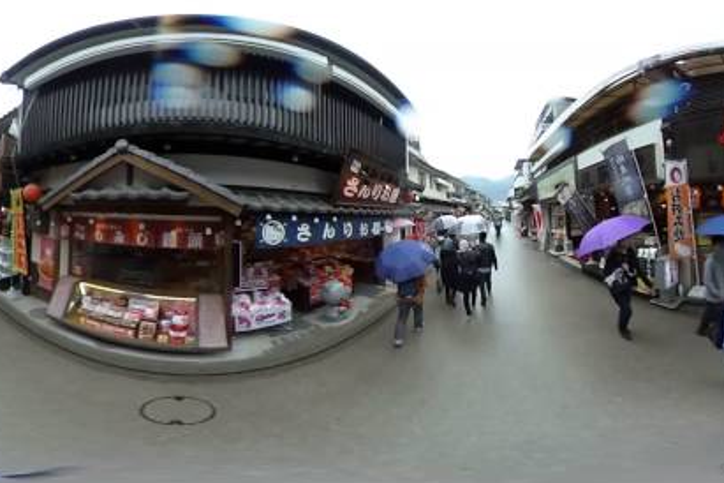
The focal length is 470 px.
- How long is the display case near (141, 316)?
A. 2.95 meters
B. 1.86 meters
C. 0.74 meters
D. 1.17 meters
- B
